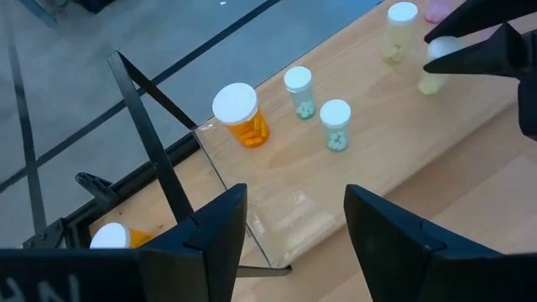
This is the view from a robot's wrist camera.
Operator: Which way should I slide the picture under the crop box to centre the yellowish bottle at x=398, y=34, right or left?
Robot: left
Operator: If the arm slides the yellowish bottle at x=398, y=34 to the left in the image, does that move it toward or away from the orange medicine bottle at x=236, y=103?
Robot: toward
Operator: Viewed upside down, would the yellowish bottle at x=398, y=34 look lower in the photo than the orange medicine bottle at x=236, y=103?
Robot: yes
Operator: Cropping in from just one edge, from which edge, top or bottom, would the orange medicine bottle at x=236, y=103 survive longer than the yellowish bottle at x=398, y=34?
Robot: top
